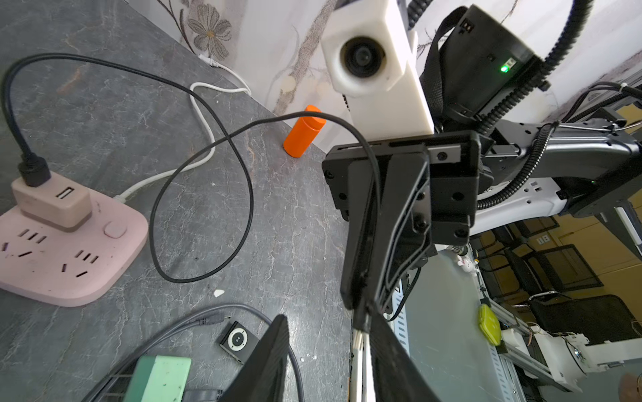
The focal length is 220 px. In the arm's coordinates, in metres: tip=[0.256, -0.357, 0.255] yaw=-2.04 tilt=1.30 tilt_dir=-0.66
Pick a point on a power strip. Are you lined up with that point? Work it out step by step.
Power strip: at (61, 268)
Where the gripper would land if lowered vertically: (196, 390)
Gap right in the picture ≈ -0.150 m
Gap up in the picture ≈ 0.070 m
Picture right, in the arm's axes = (cos(yaw), sin(yaw)) = (cos(-2.04), sin(-2.04)) = (-0.452, -0.892)
Picture up, in the arm's axes = (-sin(yaw), cos(yaw)) = (0.892, -0.452)
Move = gap right × picture right + gap up × picture up = -0.150 × (-0.452, -0.892) + 0.070 × (0.892, -0.452) = (0.130, 0.102) m
Target = tip + move = (0.256, -0.357) + (0.130, 0.102) = (0.386, -0.255) m
Distance to move = √(0.130² + 0.102²) = 0.165 m
Lined up (within 0.02 m)? 0.165 ≥ 0.02, so no
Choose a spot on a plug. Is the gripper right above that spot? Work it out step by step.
Plug: at (61, 208)
Where the gripper would land if lowered vertically: (196, 390)
Gap right in the picture ≈ -0.164 m
Gap up in the picture ≈ 0.098 m
Picture right, in the arm's axes = (cos(yaw), sin(yaw)) = (cos(-2.04), sin(-2.04)) = (-0.452, -0.892)
Picture up, in the arm's axes = (-sin(yaw), cos(yaw)) = (0.892, -0.452)
Move = gap right × picture right + gap up × picture up = -0.164 × (-0.452, -0.892) + 0.098 × (0.892, -0.452) = (0.162, 0.102) m
Target = tip + move = (0.256, -0.357) + (0.162, 0.102) = (0.418, -0.255) m
Distance to move = √(0.162² + 0.102²) = 0.191 m
Lined up (within 0.02 m)? 0.191 ≥ 0.02, so no
